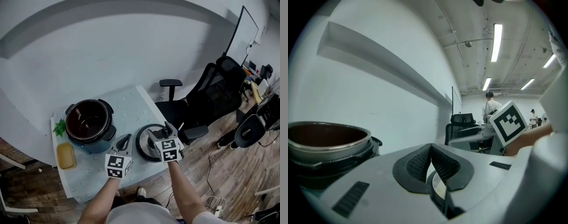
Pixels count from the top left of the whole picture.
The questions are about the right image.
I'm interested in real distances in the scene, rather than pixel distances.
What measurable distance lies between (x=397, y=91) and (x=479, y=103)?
4912mm

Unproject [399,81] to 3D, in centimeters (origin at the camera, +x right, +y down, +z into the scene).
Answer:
(-29.1, -29.0, 58.1)

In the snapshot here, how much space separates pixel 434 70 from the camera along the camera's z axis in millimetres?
865

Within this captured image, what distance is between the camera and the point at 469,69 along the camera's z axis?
2310 millimetres

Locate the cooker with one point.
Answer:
[327, 144]

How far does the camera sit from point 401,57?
40.6 cm

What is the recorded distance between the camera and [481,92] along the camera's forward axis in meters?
3.896

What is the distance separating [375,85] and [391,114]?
26.9cm

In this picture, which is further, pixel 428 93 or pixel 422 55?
pixel 428 93

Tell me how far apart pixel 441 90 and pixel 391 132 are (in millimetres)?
903

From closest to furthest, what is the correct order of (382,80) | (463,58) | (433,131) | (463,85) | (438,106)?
(382,80) → (433,131) → (438,106) → (463,58) → (463,85)

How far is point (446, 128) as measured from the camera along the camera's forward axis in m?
0.998

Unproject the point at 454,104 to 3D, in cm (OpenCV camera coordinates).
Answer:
(48.2, -14.2, 121.6)

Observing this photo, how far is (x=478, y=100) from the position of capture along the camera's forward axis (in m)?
3.873

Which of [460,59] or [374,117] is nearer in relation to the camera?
[374,117]

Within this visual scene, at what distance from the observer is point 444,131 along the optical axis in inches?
63.15

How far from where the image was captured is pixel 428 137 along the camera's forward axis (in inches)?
38.49

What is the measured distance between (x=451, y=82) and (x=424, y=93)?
4.335 ft
